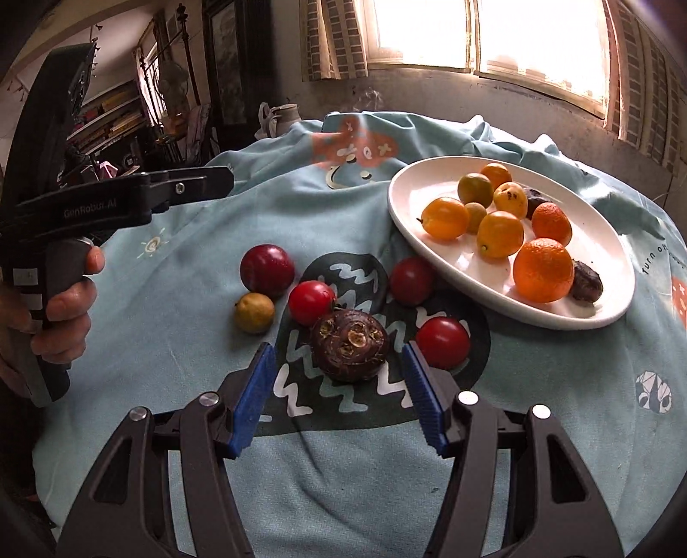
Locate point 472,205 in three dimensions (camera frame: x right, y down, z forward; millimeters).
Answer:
(113, -63, 199)

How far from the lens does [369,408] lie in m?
0.13

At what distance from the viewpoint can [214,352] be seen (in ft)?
0.53

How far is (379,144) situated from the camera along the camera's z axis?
339 mm

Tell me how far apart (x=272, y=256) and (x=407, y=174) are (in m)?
0.16

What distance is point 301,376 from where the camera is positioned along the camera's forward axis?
14.5 centimetres

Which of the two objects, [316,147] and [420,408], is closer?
[420,408]

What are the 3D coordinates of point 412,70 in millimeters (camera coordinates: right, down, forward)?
(302, -872, 810)

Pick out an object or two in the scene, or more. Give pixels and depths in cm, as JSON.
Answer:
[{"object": "dark red plum", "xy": [267, 269], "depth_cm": 17.3}, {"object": "white oval plate", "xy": [423, 183], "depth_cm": 25.8}, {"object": "small yellow-brown fruit", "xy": [254, 312], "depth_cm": 15.9}, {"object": "dark brown knobbly fruit", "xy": [350, 346], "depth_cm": 13.5}]

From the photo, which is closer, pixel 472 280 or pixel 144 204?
pixel 144 204

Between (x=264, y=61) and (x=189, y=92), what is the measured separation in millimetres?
923

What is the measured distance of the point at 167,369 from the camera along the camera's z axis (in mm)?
149

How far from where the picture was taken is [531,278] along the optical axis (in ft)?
0.44

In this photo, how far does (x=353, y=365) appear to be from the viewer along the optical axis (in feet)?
0.42

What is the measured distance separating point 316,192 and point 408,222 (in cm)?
11.7

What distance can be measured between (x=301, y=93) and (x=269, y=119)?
0.47 metres

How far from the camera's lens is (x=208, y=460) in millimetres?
48

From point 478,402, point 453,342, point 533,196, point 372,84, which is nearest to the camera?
point 478,402
